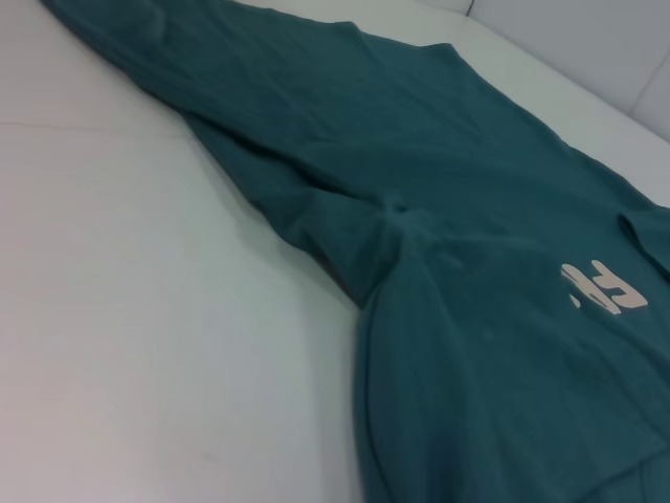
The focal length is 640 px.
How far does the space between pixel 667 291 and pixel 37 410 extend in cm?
41.5

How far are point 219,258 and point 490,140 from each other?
1.232ft

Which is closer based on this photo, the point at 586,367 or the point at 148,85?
the point at 586,367

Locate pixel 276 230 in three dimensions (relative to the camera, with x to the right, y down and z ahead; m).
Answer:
(-0.028, -0.014, 0.349)

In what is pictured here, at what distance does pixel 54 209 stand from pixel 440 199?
258 millimetres

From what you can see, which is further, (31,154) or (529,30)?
(529,30)

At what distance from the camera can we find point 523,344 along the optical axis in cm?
32.0

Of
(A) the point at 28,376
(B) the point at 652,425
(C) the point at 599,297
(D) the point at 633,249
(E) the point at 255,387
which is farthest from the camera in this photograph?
(D) the point at 633,249

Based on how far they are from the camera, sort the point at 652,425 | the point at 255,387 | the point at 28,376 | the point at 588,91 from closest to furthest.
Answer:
the point at 28,376 < the point at 255,387 < the point at 652,425 < the point at 588,91

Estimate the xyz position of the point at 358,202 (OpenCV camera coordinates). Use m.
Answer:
(0.019, -0.033, 0.394)

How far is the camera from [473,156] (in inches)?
21.75

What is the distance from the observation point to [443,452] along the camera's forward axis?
0.238 metres

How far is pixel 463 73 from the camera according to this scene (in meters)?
0.776

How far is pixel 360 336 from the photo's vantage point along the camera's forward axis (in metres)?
0.294

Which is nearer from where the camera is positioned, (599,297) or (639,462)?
(639,462)

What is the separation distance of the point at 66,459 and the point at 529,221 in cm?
36.9

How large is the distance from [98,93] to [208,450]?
275mm

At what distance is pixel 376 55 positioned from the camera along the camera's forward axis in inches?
28.02

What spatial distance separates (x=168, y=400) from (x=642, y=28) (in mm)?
953

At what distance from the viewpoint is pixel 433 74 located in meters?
0.735

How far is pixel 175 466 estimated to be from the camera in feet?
0.697

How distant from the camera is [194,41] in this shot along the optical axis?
53.9cm

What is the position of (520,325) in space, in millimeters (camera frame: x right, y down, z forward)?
(99, 36, 329)
